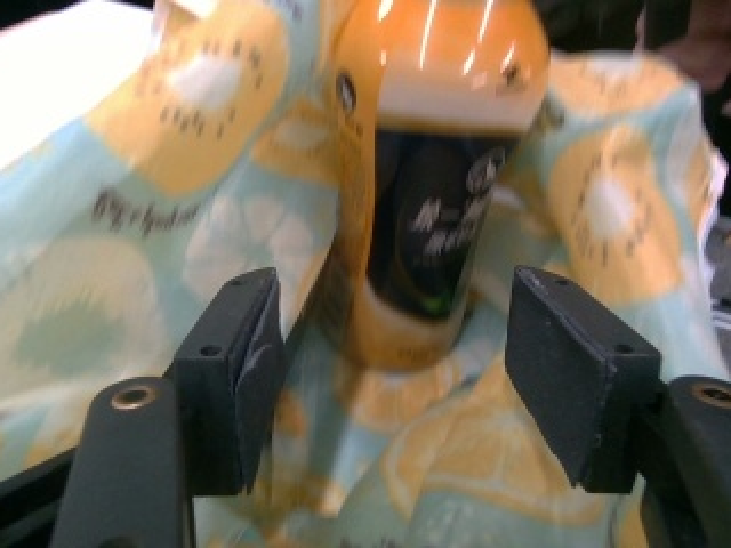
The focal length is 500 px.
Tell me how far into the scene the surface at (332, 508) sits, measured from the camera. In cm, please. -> I'd estimate 17.1 cm.
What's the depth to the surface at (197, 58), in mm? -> It's 120 mm away.
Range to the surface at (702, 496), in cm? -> 5.7 cm, roughly.
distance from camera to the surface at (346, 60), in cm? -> The depth is 12.6 cm.
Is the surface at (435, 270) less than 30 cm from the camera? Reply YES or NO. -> YES.
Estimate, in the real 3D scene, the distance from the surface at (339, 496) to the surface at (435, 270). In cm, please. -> That's roughly 8.6 cm.
